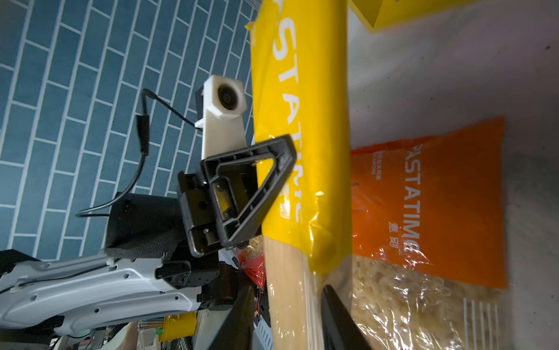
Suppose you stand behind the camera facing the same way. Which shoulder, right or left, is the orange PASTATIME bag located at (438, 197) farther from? Left
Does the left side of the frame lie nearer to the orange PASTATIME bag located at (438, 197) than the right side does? No
